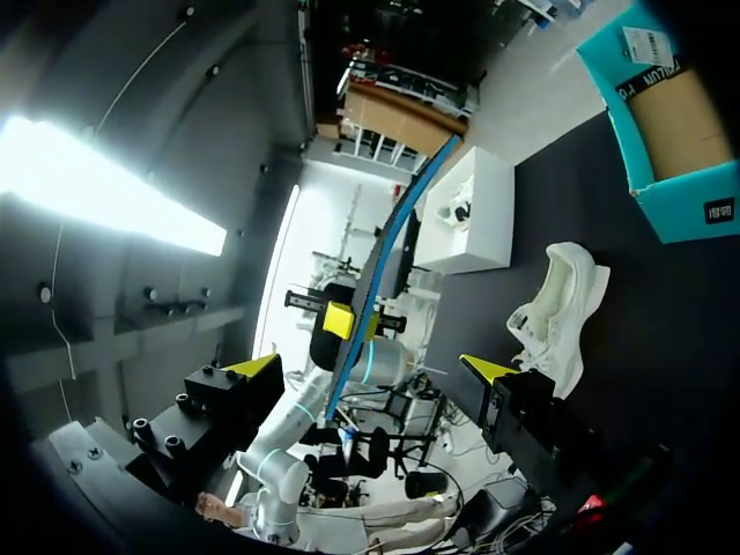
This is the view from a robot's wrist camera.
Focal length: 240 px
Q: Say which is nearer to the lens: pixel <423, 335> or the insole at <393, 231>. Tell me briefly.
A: The insole at <393, 231> is closer to the camera.
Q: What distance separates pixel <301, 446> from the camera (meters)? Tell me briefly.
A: Depth: 4.12 m.
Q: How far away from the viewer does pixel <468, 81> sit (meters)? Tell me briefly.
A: Around 2.55 m.
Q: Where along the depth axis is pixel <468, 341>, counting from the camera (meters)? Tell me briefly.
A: Estimated at 0.65 m.
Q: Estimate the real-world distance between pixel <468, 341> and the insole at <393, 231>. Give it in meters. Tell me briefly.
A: About 0.60 m.
